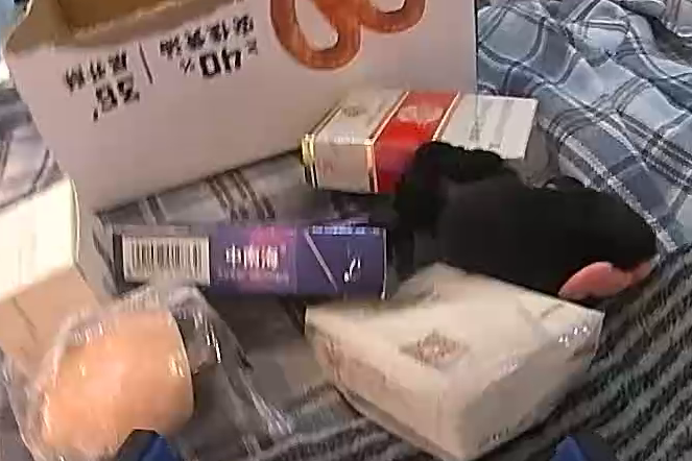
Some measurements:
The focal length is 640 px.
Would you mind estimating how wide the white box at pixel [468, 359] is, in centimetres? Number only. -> 7.2
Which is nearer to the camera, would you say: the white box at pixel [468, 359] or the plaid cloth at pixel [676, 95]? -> white box
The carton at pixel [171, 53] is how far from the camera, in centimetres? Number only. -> 25.5
